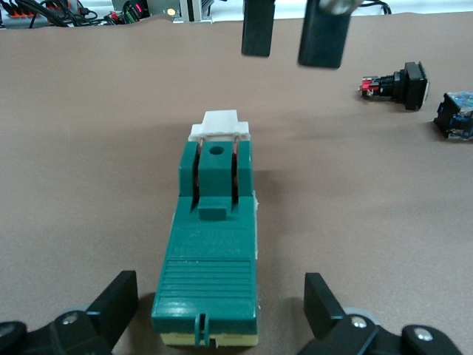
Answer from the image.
- move to the white handle at (219, 128) in tool frame (centimetres; positive means right and down and forward): [-0.2, -9.4, 3.2]
